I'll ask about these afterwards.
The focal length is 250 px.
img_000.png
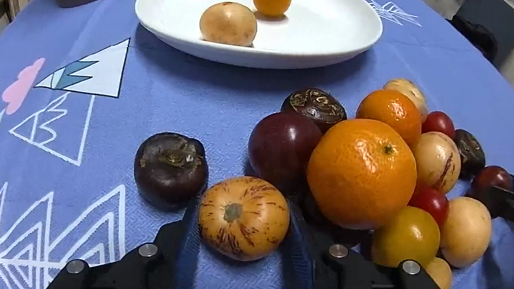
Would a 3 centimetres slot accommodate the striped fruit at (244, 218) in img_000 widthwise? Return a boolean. false
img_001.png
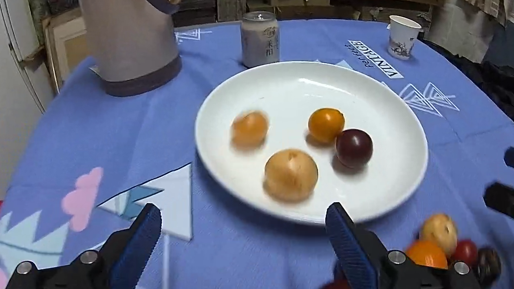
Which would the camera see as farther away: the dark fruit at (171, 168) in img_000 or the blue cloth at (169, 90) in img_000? It would be the blue cloth.
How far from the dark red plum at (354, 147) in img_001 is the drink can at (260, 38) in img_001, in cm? Roughly 24.1 centimetres.
